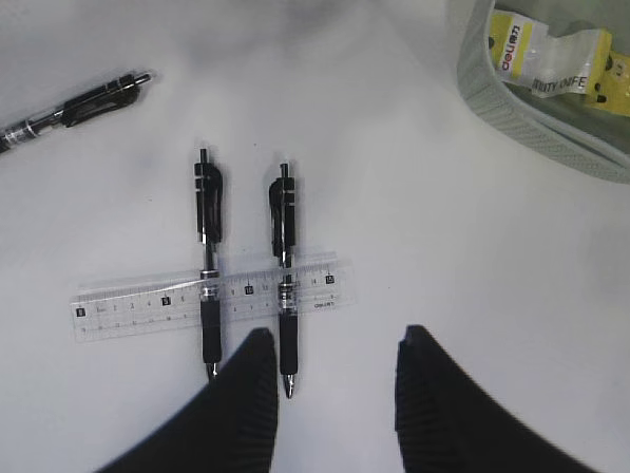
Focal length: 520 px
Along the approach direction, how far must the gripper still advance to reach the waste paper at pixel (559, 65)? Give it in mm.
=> About 232 millimetres.
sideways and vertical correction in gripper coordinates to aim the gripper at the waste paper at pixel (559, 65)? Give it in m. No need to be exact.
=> 0.14 metres to the right, 0.03 metres up.
